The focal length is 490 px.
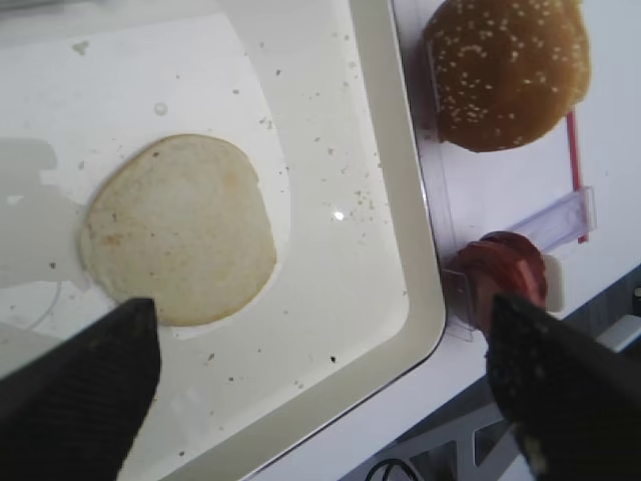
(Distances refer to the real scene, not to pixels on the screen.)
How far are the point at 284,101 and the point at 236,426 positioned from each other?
0.572ft

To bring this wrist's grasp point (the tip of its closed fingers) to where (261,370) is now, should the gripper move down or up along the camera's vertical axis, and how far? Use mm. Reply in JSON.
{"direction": "down", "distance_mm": 55}

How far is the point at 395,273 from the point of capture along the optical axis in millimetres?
310

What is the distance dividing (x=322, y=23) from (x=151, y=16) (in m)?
0.088

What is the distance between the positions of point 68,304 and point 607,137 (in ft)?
1.359

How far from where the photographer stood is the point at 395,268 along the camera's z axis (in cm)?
31.0

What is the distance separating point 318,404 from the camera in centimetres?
27.7

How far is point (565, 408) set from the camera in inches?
3.13

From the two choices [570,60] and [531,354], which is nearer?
[531,354]

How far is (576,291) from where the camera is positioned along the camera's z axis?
41.6 centimetres

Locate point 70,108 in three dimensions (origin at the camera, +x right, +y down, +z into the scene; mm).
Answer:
(-105, -45, 206)

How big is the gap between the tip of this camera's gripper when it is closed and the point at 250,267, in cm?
13.4

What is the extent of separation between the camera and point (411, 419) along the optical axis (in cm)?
33.2

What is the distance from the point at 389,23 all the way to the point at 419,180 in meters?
0.086

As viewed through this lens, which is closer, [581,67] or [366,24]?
[581,67]

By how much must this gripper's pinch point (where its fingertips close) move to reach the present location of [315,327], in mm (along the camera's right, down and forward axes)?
(-4, 35, 163)

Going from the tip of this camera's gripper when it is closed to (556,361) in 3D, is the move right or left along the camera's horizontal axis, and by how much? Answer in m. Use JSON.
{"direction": "right", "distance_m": 0.040}

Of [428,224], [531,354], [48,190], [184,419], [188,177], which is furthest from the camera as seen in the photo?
[428,224]

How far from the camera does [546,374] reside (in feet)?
0.283

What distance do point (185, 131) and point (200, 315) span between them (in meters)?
0.088

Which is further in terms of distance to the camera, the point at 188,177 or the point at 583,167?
the point at 583,167

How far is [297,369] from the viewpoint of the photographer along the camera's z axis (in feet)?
0.921

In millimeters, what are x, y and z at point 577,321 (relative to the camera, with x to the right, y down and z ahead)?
(217, 88, 420)

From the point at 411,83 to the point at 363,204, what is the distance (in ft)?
0.241

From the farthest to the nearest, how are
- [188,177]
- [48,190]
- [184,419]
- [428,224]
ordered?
[428,224]
[184,419]
[188,177]
[48,190]

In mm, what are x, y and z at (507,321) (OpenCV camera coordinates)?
(38, 21, 102)

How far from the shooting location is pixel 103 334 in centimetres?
9.6
